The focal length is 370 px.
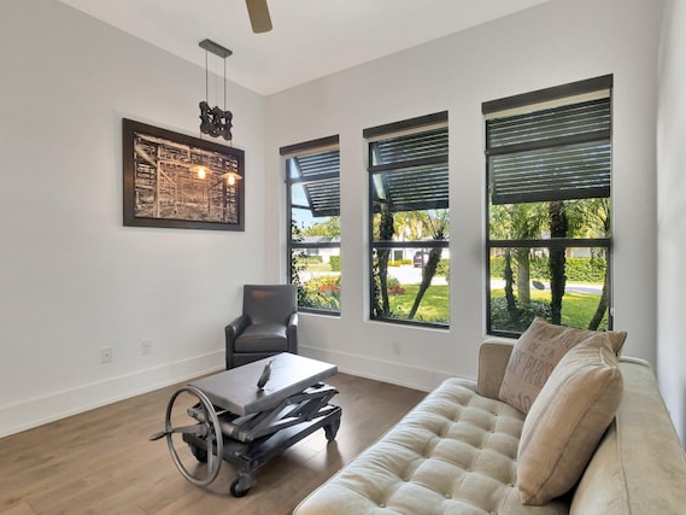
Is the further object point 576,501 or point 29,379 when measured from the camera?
point 29,379

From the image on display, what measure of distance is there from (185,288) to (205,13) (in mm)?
2432

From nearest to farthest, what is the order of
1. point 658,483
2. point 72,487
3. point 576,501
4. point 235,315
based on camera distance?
point 658,483 < point 576,501 < point 72,487 < point 235,315

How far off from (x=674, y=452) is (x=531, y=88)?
108 inches

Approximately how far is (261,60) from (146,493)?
3628 mm

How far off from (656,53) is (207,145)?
149 inches

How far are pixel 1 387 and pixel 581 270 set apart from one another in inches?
168

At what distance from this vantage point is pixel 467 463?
1.38 metres

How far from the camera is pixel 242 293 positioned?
4.30m

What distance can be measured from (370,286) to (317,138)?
172 cm

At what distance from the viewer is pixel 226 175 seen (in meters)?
3.73

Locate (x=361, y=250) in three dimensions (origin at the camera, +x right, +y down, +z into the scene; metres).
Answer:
(0.19, -0.07, 3.77)

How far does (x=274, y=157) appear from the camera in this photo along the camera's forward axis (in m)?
4.45

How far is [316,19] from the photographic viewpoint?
9.95 ft

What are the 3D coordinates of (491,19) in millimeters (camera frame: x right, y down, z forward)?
(1213, -1941, 3009)

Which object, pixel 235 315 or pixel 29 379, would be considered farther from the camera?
pixel 235 315

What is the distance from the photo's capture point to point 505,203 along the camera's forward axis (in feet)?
10.1

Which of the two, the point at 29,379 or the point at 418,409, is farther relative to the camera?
the point at 29,379

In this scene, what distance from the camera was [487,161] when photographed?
3.14 metres

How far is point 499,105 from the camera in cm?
299

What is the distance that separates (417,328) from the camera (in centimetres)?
344

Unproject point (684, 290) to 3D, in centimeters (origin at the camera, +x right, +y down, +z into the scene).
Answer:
(143, 14, 152)

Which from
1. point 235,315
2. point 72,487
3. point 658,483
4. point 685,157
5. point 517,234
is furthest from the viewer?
point 235,315
